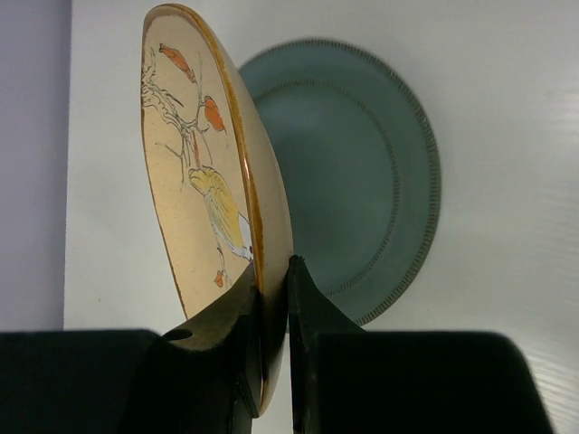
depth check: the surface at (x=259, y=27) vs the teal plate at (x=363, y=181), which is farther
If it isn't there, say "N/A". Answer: The surface at (x=259, y=27), I'd say.
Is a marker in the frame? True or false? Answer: false
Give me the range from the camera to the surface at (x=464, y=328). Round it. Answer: Depth: 22 cm.
